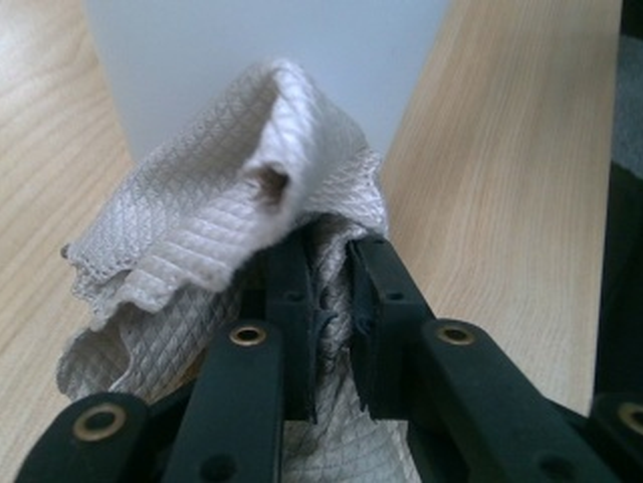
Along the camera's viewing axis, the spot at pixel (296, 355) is 7.2 cm out.
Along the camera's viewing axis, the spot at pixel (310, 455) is 8.8 cm out.
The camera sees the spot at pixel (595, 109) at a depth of 23.8 cm.
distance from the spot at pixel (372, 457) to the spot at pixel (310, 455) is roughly 1.3 cm
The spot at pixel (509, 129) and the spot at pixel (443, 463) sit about 19.3 cm from each other.
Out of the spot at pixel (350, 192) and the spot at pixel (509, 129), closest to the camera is the spot at pixel (350, 192).
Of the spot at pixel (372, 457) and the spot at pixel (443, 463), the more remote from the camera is the spot at pixel (372, 457).
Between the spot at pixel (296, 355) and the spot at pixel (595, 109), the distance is 23.7 cm.
